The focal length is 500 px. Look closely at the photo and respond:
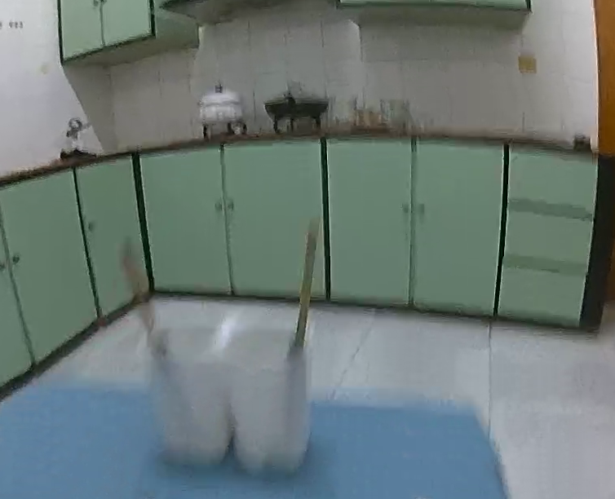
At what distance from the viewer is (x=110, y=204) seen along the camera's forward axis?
2213mm

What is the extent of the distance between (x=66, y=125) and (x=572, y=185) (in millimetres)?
2539

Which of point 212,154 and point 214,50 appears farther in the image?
point 214,50

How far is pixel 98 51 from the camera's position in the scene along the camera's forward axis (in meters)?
2.433

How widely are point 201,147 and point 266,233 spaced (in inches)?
20.01

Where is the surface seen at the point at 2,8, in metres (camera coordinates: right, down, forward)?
(-1.506, -1.380, 2.041)

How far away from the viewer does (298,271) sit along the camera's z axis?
227.0 centimetres

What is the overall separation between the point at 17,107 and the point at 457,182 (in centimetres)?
214.8

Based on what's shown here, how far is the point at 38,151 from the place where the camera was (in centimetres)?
238.6

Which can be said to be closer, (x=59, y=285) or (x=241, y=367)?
(x=241, y=367)

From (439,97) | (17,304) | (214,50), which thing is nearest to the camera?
(17,304)

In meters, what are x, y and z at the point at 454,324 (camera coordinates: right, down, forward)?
(0.627, 0.298, 2.053)

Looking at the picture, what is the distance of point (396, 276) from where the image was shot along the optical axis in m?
2.128

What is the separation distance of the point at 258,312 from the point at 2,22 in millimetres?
2048

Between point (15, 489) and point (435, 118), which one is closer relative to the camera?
point (15, 489)

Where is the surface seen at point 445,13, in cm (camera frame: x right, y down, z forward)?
(61.1, -110.3, 203.3)

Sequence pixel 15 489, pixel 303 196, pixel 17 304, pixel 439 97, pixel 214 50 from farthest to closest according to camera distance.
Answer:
pixel 214 50
pixel 439 97
pixel 303 196
pixel 17 304
pixel 15 489

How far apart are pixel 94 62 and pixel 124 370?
193.5 centimetres

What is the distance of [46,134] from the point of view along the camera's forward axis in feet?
7.996

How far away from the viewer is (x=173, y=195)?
7.766ft

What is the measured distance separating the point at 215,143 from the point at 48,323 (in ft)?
3.503

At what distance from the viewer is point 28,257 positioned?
1717 mm

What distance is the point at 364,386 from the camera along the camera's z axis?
157.0 cm
